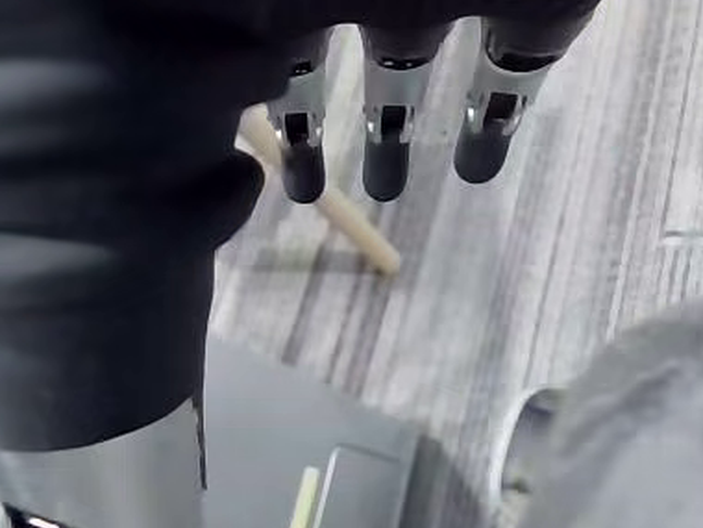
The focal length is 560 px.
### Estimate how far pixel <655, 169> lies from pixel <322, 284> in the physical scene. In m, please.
About 0.325 m

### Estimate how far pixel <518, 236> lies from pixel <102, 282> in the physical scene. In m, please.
About 0.491 m

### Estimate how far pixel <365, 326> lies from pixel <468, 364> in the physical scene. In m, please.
About 0.119 m

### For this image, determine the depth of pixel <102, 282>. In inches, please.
About 1.9 in

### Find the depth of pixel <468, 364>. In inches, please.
About 18.7 in

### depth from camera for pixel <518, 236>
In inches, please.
About 20.0 in

